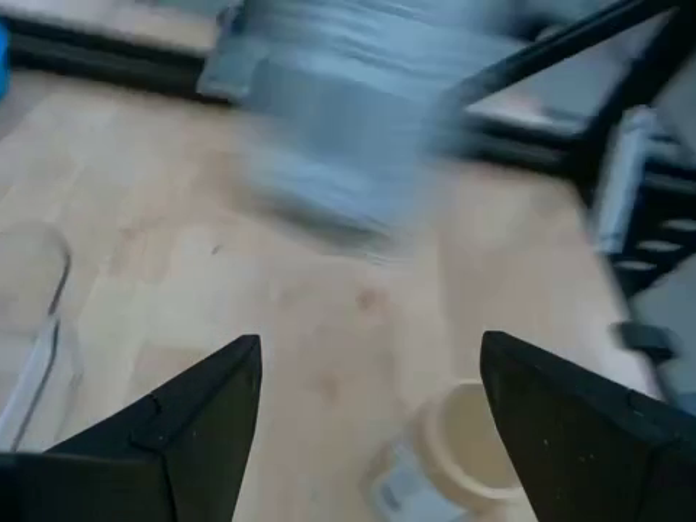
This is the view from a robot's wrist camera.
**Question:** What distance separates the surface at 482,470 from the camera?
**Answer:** It's about 21.6 cm away.

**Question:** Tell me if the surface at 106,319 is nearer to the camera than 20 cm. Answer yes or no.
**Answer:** no

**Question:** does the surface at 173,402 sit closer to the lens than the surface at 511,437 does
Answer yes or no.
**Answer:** yes

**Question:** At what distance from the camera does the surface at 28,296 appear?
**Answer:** Approximately 32.0 cm.

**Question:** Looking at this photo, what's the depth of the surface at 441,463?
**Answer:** The surface at 441,463 sits about 21.7 cm away.

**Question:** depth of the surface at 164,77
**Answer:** The depth is 48.3 cm.

